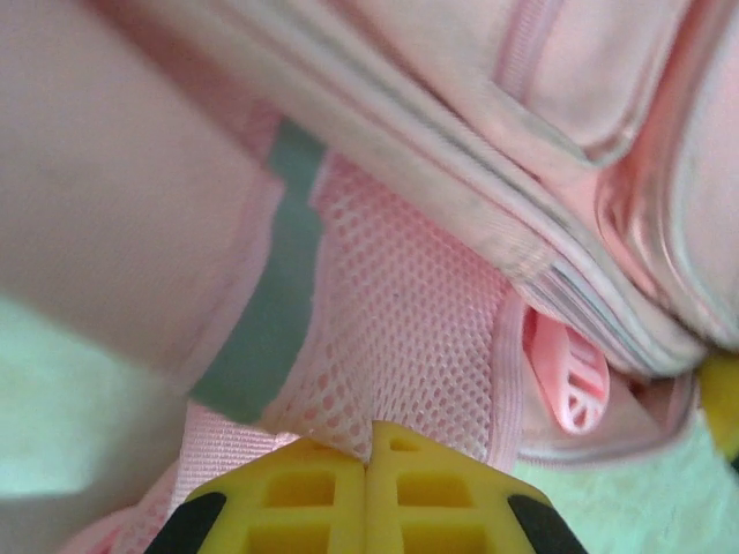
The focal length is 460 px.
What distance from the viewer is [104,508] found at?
0.13 meters

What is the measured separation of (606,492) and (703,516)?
0.434ft

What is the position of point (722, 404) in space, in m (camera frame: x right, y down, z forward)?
(0.141, 0.048, 0.176)

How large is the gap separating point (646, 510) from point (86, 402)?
317mm

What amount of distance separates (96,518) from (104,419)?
3.0 centimetres

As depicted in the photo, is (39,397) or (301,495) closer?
(301,495)

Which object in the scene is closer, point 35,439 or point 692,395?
point 35,439

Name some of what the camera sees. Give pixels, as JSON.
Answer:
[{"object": "grey strip", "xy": [271, 312]}]

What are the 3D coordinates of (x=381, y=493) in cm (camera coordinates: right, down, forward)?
(0.3, 3.0, 6.5)

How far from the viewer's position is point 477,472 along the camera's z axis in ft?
0.23

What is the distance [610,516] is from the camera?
0.854 feet

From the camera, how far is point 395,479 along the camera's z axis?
2.72 inches

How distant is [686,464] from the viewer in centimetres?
29.5

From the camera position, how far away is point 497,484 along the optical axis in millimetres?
67

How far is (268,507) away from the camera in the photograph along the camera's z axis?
6.2cm

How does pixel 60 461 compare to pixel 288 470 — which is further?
pixel 60 461

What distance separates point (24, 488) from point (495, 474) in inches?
4.88

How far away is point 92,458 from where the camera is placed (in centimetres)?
12.6
